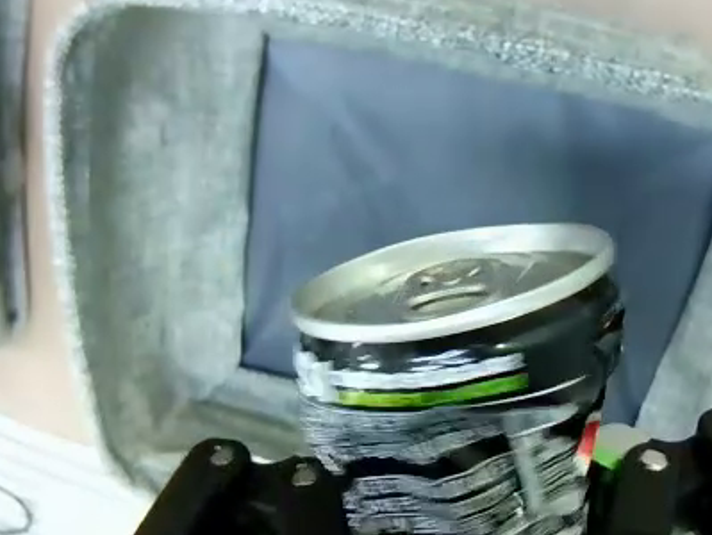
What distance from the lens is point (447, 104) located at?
0.847 ft

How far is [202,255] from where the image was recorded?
0.961 ft

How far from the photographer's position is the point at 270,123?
10.83 inches

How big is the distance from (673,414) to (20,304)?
35.3 cm

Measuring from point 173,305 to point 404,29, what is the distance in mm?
194

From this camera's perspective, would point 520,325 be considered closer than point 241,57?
Yes

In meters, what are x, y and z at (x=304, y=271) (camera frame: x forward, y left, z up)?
(0.302, 0.024, -0.002)

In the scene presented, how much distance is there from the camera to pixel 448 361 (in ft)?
0.32

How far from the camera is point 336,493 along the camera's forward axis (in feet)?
0.34

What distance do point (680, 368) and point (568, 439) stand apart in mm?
213

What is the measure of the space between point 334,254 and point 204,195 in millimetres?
64

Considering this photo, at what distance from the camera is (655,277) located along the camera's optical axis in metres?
0.27

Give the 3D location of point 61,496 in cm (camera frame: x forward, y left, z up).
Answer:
(61.9, 31.9, -24.2)

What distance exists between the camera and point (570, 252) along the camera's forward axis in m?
0.11

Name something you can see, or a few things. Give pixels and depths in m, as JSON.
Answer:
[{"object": "grey woven-fabric rectangular basket", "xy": [409, 8], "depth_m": 0.165}]

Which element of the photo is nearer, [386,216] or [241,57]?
[241,57]

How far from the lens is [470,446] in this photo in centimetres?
9.9

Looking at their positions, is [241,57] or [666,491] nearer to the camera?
[666,491]
